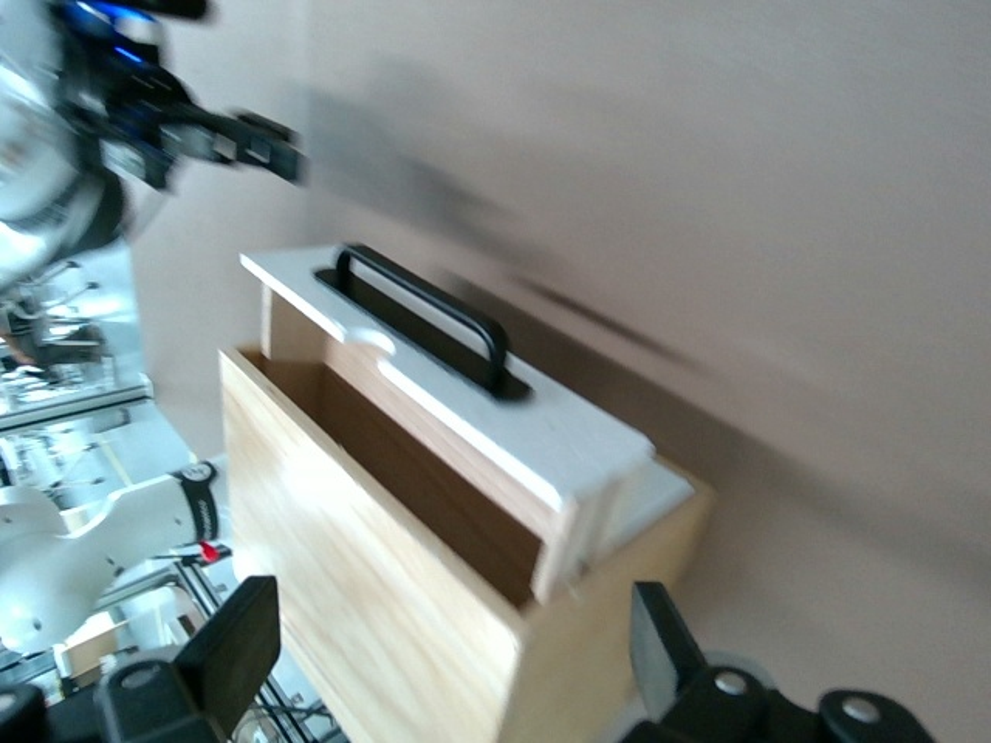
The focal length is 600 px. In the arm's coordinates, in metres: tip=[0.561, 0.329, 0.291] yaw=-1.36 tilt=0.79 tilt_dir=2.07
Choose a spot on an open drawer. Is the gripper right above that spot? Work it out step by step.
Open drawer: pixel (465, 409)
Going straight down, the gripper lands at: (799, 368)
Error right in the picture ≈ -0.100 m
Error up in the picture ≈ -0.001 m
Picture right, in the arm's axes = (cos(yaw), sin(yaw)) = (cos(-1.36), sin(-1.36)) = (0.209, -0.978)
Picture up, in the arm's axes = (-sin(yaw), cos(yaw)) = (0.978, 0.209)
Move = error right * picture right + error up * picture up = -0.100 * (0.209, -0.978) + (-0.001) * (0.978, 0.209) = (-0.022, 0.098) m
New position = tip + move = (0.561, 0.329) + (-0.022, 0.098) = (0.539, 0.427) m
Distance to move = sqrt((-0.022)^2 + 0.098^2) = 0.100 m
Lined up (within 0.02 m)? 0.100 >= 0.02, so no
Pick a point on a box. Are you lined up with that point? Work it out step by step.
Box: pixel (373, 604)
Going straight down, the gripper lands at: (799, 368)
Error right in the picture ≈ -0.174 m
Error up in the picture ≈ -0.149 m
Picture right, in the arm's axes = (cos(yaw), sin(yaw)) = (cos(-1.36), sin(-1.36)) = (0.209, -0.978)
Picture up, in the arm's axes = (-sin(yaw), cos(yaw)) = (0.978, 0.209)
Move = error right * picture right + error up * picture up = -0.174 * (0.209, -0.978) + (-0.149) * (0.978, 0.209) = (-0.182, 0.139) m
New position = tip + move = (0.561, 0.329) + (-0.182, 0.139) = (0.379, 0.468) m
Distance to move = sqrt((-0.182)^2 + 0.139^2) = 0.229 m
Lined up (within 0.02 m)? 0.229 >= 0.02, so no
